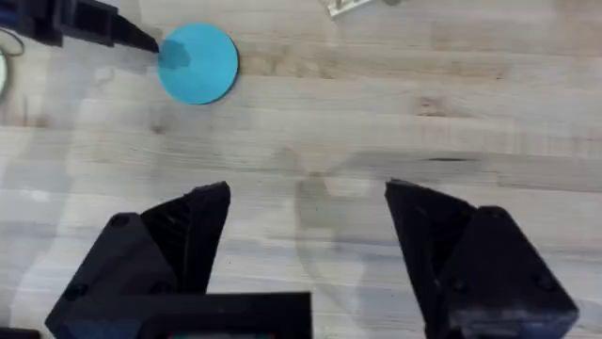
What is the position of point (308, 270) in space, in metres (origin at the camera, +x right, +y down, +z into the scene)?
(0.005, 0.146, 0.471)

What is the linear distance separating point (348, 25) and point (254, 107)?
0.573 feet

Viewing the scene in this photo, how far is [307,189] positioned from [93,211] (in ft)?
1.007

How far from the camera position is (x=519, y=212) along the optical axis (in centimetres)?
45.8

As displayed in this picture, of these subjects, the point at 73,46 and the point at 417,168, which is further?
the point at 73,46

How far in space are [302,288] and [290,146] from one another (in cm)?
19.6

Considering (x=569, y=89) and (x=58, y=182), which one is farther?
(x=58, y=182)

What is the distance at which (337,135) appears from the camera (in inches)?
18.75

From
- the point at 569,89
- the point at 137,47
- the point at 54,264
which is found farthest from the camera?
the point at 54,264

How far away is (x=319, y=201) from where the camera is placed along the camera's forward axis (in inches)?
18.66

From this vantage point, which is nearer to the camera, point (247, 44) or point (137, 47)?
point (137, 47)

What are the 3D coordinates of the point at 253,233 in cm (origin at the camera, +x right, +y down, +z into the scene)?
(-7.2, 9.5, 47.7)

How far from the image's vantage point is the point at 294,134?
1.573ft

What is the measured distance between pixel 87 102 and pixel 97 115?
2.5 centimetres

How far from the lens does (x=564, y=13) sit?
0.466m

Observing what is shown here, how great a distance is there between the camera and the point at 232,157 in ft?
1.585

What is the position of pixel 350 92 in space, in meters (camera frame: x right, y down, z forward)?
(0.063, -0.099, 0.477)

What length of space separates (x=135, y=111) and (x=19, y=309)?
1.078ft

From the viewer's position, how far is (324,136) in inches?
18.78

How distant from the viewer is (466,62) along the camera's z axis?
0.471 m

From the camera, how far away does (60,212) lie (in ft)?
1.620

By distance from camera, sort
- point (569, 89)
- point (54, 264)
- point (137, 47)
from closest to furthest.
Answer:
point (137, 47), point (569, 89), point (54, 264)
